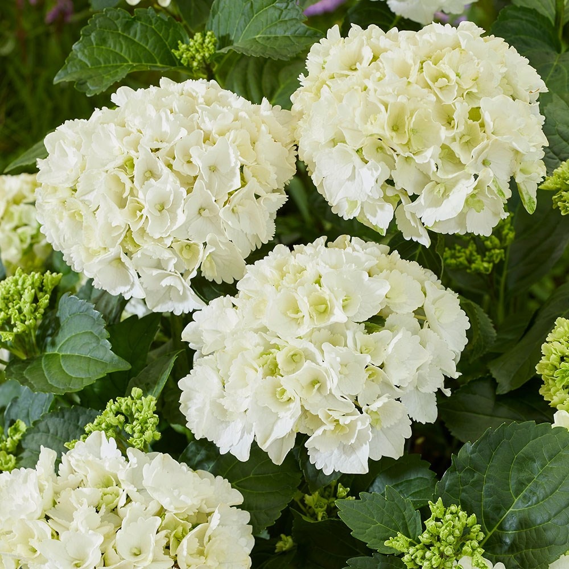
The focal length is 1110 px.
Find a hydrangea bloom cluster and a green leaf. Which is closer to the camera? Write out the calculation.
Hydrangea bloom cluster: pixel (322, 354), depth ≈ 56.2 cm
Green leaf: pixel (122, 48), depth ≈ 73.4 cm
Compare the depths: 56.2 < 73.4
Closer: hydrangea bloom cluster
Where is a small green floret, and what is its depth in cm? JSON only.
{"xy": [127, 420], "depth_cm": 66.0}
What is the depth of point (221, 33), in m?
0.74
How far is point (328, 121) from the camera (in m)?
0.59
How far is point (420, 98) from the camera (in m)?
0.58
